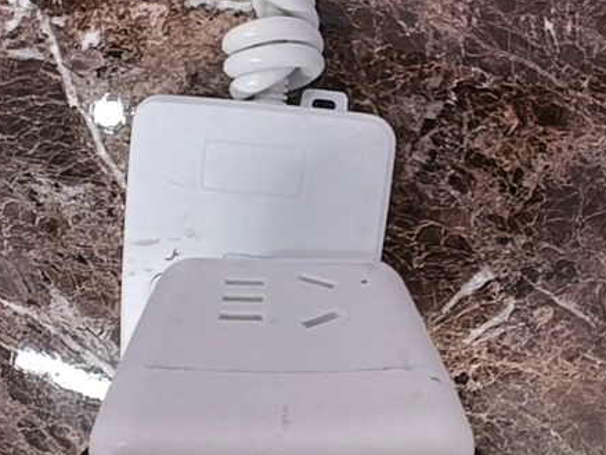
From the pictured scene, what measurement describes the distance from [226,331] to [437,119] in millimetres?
112

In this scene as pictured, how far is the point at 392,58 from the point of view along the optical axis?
0.154 m

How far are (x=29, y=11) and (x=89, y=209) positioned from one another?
3.45 inches

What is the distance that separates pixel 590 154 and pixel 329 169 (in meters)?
0.103

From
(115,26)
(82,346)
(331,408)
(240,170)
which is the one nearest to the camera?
(331,408)

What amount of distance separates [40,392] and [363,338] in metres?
0.174

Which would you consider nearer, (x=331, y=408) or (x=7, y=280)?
(x=331, y=408)

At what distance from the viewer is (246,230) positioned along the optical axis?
0.135m

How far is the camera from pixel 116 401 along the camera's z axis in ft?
0.202

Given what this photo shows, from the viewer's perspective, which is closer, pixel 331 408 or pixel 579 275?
pixel 331 408

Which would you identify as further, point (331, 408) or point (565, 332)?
point (565, 332)

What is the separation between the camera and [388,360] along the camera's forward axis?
7.3 centimetres

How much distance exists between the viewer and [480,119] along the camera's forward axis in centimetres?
15.5

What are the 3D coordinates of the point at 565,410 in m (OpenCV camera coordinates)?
(0.110, 0.078, 0.170)

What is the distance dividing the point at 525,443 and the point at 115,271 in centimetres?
18.2

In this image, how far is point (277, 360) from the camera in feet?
0.235

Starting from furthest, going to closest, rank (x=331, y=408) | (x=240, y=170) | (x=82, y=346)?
(x=82, y=346)
(x=240, y=170)
(x=331, y=408)

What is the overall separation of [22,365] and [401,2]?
0.217m

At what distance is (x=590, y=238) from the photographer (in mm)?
159

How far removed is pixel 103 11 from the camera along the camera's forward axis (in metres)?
0.157

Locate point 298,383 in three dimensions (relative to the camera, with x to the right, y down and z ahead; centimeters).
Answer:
(-0.1, 2.3, 6.6)

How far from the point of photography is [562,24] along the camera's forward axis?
14.8cm

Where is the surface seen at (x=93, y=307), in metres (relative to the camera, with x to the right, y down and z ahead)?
(-0.083, 0.033, 0.175)
